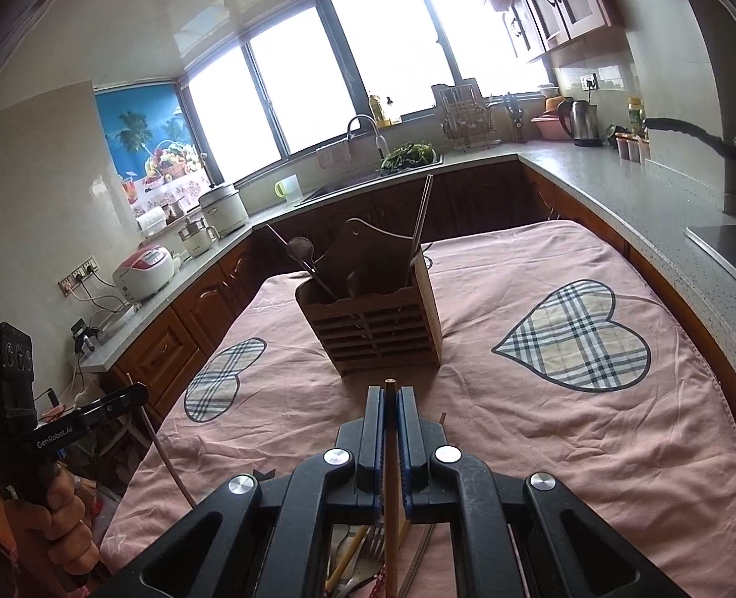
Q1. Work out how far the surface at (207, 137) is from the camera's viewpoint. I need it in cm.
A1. approximately 212.7 cm

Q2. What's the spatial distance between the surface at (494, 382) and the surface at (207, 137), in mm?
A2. approximately 2781 mm

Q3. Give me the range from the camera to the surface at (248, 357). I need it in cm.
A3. approximately 54.0 cm

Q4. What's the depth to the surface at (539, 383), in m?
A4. approximately 0.288 m

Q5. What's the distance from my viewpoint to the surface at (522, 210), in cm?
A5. approximately 126.7 cm

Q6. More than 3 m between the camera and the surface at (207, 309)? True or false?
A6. false

